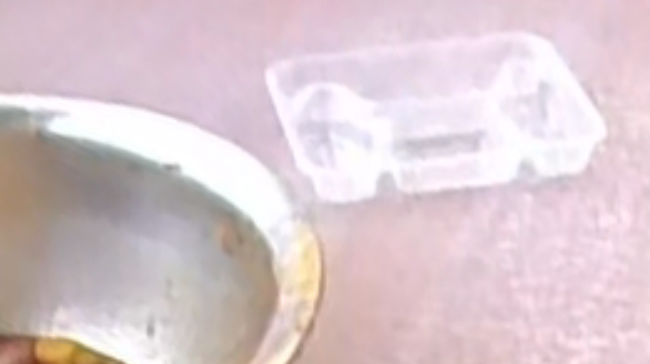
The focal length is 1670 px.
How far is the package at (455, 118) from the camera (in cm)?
117.6
